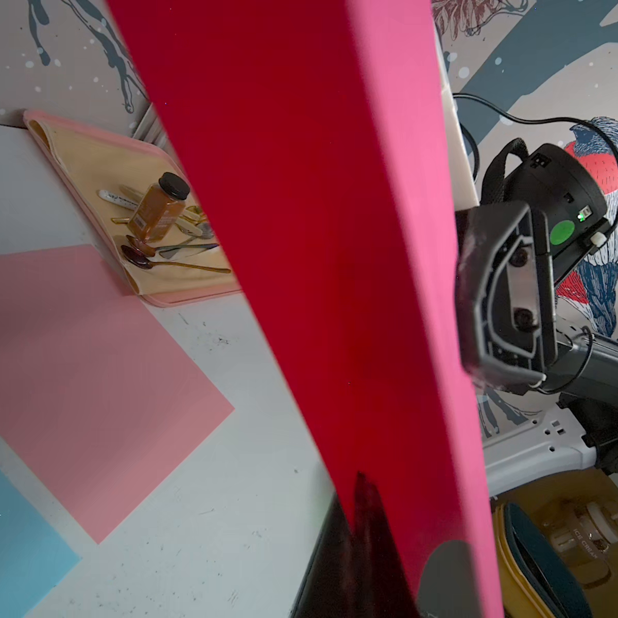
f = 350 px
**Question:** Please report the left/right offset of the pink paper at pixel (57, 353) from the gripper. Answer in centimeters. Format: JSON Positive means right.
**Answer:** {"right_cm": -31.3}

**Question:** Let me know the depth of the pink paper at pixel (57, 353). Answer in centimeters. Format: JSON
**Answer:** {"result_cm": 36.8}

